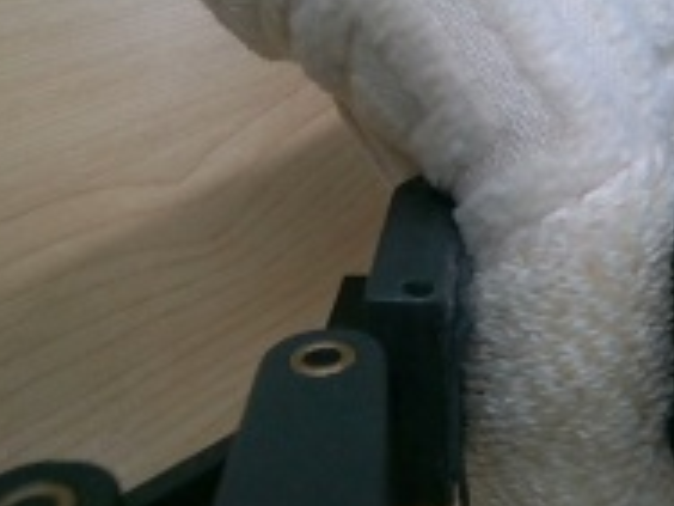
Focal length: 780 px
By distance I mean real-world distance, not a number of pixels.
> Next, the distance between the spot at pixel [73, 357] and the spot at pixel [8, 500]. Reply in plain English.
The real-world distance between the spot at pixel [73, 357] and the spot at pixel [8, 500] is approximately 16.5cm.
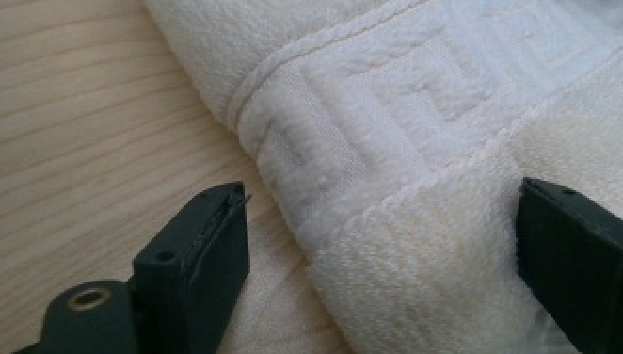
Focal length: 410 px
> Next, the distance between the spot at pixel [537, 232] and the spot at pixel [390, 317]. Reply in plain English.
The real-world distance between the spot at pixel [537, 232] and the spot at pixel [390, 317] is approximately 3.7cm.
